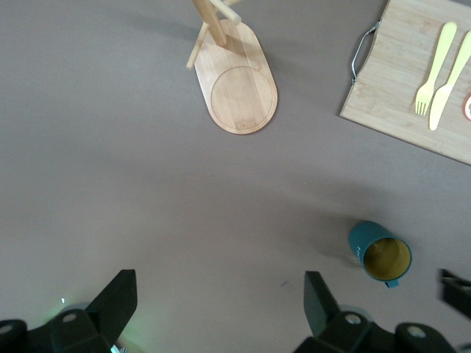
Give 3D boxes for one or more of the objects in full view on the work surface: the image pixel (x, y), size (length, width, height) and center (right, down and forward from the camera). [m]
- blue mug: [384, 256]; [0.093, 0.084, 0.093]; [0.259, 0.134, 0.524] m

